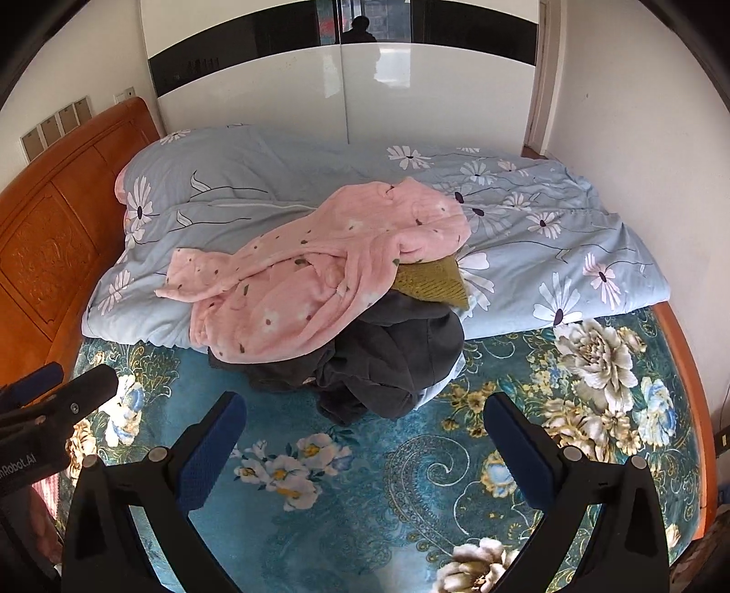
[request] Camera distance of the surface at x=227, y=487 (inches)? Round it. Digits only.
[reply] 15
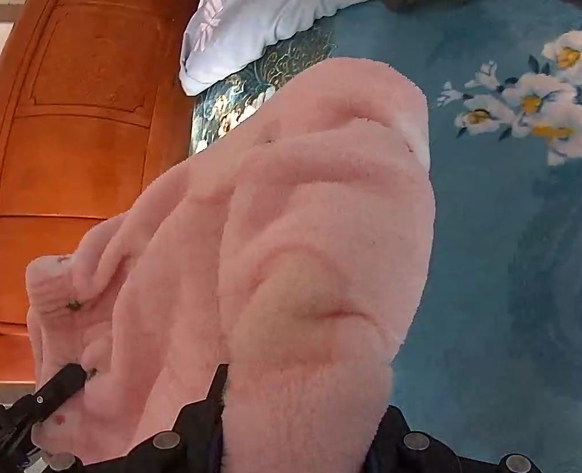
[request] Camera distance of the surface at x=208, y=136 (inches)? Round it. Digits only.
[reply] 33
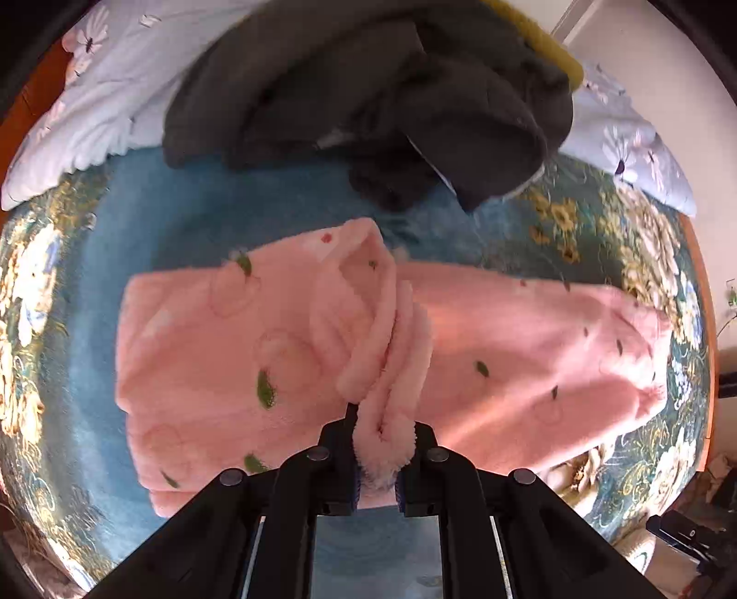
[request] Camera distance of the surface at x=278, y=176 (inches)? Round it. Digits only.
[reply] 10
